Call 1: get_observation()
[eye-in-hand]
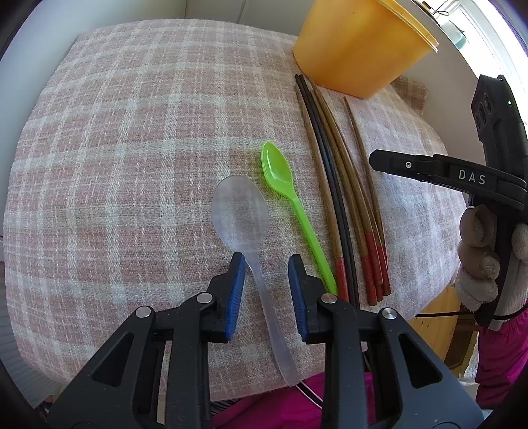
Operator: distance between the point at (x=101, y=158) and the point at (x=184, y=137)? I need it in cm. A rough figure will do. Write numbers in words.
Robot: Six centimetres.
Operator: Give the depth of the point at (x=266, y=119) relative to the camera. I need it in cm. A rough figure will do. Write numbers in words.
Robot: Fifteen centimetres.
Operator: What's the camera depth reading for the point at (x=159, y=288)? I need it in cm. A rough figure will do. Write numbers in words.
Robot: Ten centimetres.
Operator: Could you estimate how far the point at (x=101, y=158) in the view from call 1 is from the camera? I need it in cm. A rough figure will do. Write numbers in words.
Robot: Ten centimetres.
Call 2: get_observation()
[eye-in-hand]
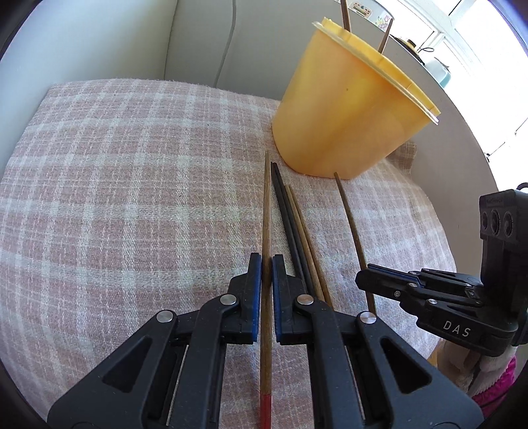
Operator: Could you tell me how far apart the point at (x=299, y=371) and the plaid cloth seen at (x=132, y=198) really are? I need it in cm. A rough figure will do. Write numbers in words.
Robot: Seventeen centimetres.
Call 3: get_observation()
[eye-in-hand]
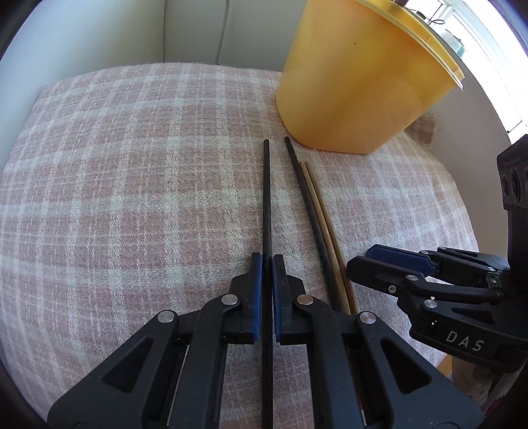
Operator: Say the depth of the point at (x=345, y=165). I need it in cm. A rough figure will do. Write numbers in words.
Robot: Fifteen centimetres.
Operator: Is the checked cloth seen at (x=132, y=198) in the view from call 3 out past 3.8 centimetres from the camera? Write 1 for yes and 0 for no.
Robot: 1
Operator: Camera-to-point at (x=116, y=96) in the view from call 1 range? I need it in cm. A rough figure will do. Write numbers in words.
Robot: Eleven centimetres.
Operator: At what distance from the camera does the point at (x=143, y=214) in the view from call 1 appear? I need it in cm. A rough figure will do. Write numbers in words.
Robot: Ten centimetres.
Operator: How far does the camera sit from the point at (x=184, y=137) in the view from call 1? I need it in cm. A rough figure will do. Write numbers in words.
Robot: Twelve centimetres.
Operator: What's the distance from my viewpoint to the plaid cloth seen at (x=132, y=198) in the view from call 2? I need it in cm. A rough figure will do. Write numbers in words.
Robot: Twelve centimetres.
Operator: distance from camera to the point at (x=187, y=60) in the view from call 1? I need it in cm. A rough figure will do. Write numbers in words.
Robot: Fourteen centimetres.
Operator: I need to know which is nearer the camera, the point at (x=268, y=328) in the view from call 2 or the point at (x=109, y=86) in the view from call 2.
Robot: The point at (x=268, y=328) in the view from call 2.
